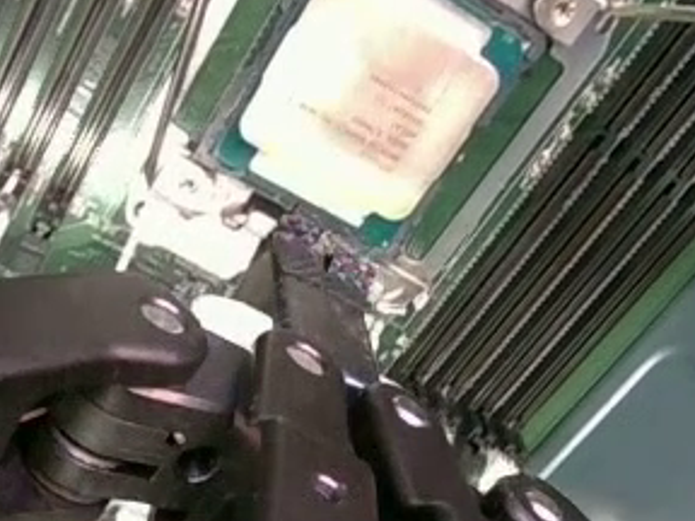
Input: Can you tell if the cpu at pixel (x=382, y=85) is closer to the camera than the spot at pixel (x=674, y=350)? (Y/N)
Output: Y
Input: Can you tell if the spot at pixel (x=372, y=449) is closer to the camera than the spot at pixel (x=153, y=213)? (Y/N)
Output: Y
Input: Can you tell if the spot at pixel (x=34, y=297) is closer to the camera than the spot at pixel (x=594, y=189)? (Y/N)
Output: Y
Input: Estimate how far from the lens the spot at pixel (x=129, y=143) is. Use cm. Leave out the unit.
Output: 20.9
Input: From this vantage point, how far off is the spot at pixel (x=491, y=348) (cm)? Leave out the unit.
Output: 23.8
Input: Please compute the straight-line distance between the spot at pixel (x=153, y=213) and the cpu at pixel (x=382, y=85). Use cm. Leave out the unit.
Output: 5.6
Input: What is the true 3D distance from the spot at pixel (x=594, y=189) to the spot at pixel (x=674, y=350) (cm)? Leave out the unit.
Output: 4.3
